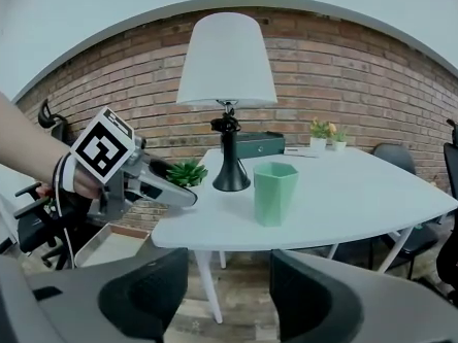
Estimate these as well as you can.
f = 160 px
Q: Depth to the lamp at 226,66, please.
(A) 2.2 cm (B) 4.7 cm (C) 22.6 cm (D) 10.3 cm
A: (C) 22.6 cm
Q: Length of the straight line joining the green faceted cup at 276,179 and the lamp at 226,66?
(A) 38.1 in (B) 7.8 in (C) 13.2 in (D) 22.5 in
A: (B) 7.8 in
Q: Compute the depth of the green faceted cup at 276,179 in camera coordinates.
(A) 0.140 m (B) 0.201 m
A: (B) 0.201 m
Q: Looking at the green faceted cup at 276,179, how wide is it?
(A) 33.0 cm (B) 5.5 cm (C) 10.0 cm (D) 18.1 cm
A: (B) 5.5 cm
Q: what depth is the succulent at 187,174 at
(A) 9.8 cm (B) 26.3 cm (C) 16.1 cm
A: (B) 26.3 cm
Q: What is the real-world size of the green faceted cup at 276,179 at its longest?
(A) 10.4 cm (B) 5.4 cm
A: (A) 10.4 cm
